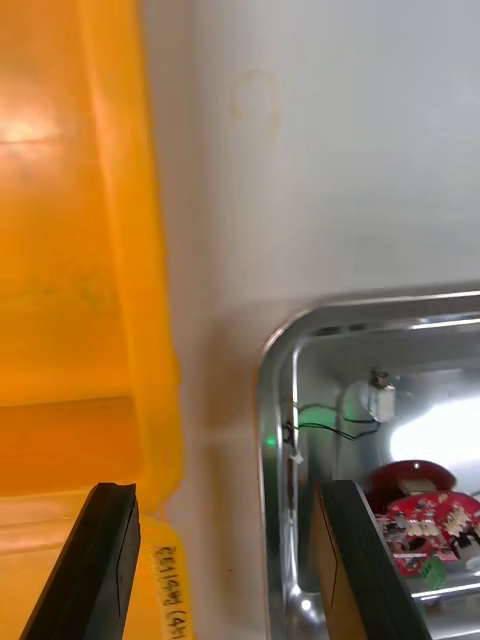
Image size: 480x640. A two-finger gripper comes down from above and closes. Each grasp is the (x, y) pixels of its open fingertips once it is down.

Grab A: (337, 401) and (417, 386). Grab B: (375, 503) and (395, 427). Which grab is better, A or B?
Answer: A

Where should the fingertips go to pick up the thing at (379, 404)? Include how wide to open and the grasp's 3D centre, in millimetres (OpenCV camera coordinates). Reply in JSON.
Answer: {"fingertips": [[352, 394], [403, 392]], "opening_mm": 32, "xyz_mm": [88, 49, 233]}

